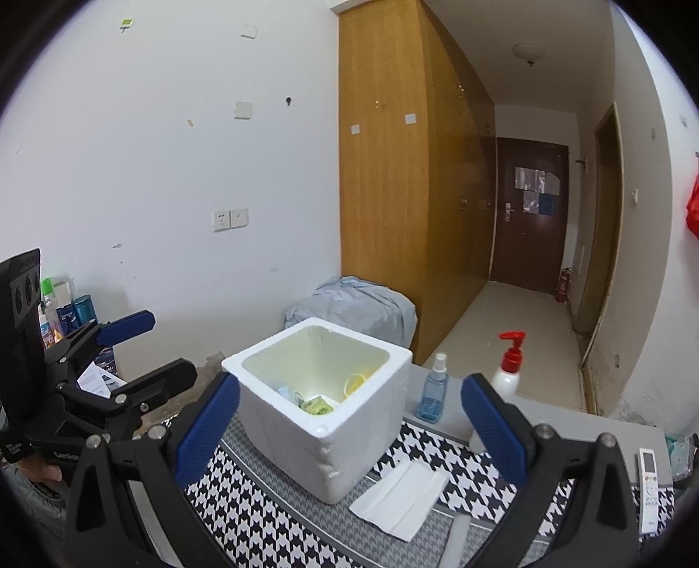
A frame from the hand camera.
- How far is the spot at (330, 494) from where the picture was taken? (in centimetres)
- 25.1 cm
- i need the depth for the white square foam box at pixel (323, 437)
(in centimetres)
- 20.7 cm
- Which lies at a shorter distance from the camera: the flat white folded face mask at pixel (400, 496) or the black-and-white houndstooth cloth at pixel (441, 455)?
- the flat white folded face mask
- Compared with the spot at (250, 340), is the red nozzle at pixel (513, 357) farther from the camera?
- no
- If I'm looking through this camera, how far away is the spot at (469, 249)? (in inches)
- 86.6 in
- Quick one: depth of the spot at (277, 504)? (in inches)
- 10.3 in
